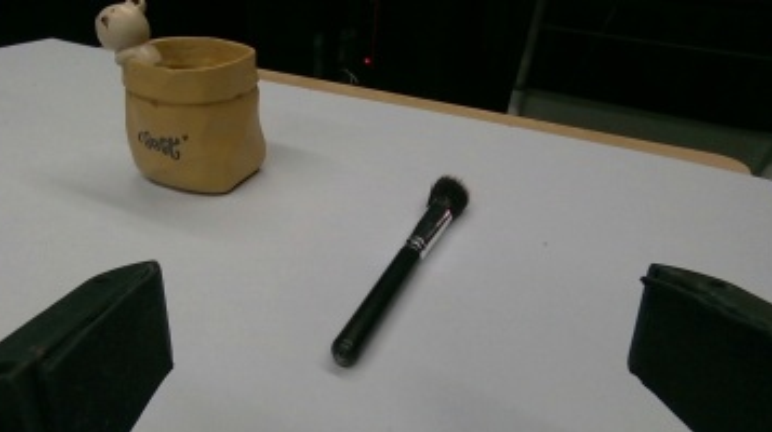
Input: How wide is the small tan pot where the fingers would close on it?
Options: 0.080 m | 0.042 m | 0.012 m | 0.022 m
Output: 0.080 m
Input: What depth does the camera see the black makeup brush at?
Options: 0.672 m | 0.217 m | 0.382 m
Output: 0.217 m
